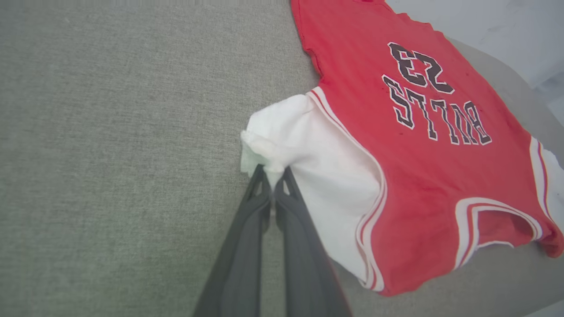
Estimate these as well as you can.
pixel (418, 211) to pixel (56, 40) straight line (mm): 329
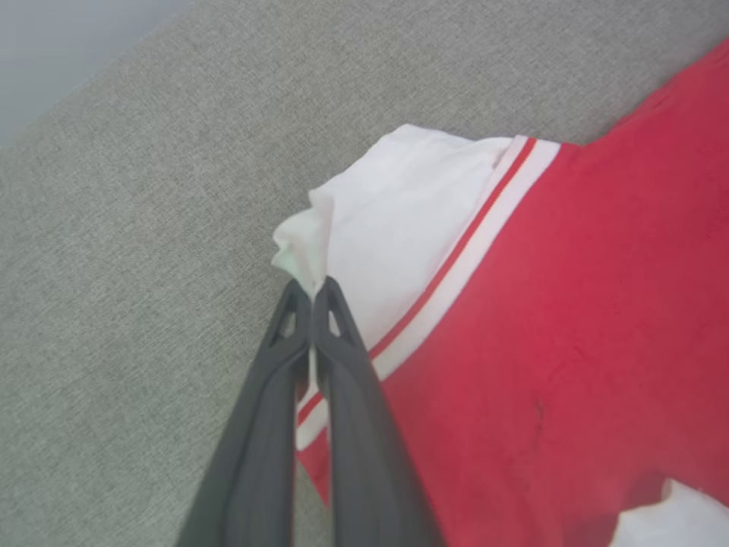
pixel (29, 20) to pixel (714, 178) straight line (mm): 456
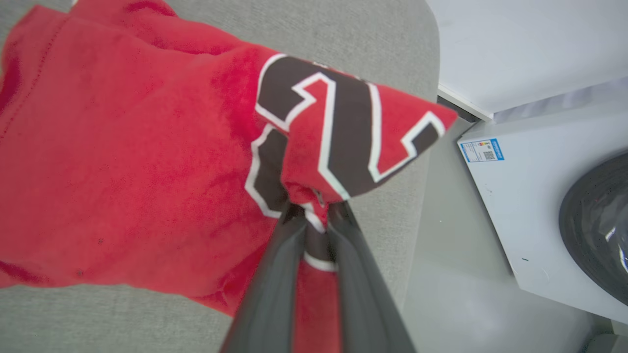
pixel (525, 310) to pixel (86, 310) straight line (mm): 1411
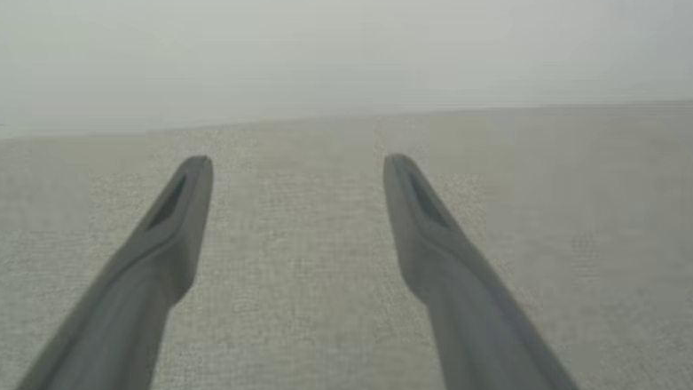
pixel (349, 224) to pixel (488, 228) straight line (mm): 90
